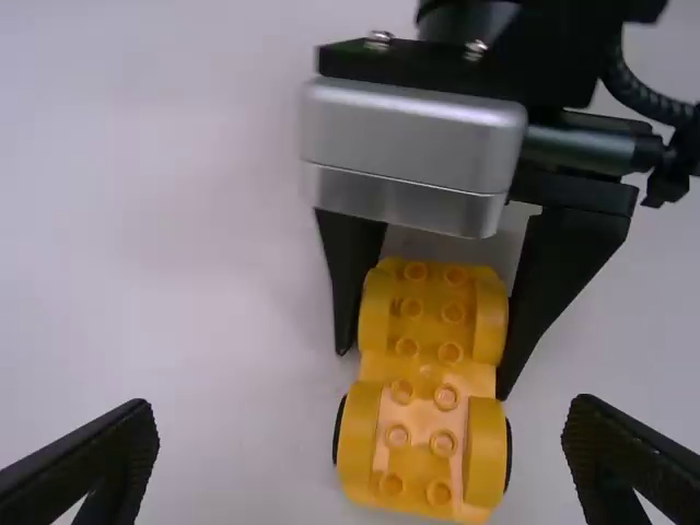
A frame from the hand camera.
real distance the point at (28, 113) to the point at (675, 68) (centimeters):
39.7
farther target (the point at (681, 471), the point at (28, 113)):
point at (28, 113)
camera-to-point at (235, 233) distance (centimeters):
21.8
